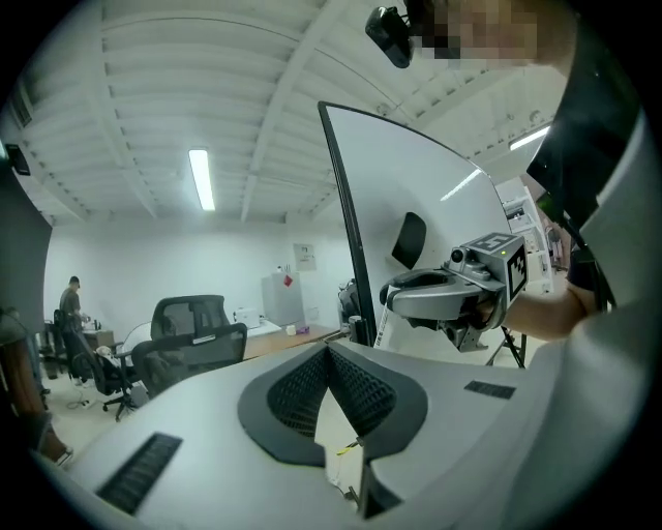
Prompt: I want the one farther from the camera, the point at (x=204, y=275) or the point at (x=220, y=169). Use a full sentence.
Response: Of the point at (x=204, y=275) and the point at (x=220, y=169), the one farther from the camera is the point at (x=204, y=275).

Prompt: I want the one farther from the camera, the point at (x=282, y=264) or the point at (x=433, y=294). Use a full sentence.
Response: Of the point at (x=282, y=264) and the point at (x=433, y=294), the one farther from the camera is the point at (x=282, y=264).

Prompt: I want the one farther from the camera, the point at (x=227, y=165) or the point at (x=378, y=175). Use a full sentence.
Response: Of the point at (x=227, y=165) and the point at (x=378, y=175), the one farther from the camera is the point at (x=227, y=165).

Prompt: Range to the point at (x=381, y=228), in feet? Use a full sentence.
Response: The range from the camera to the point at (x=381, y=228) is 1.0 feet.

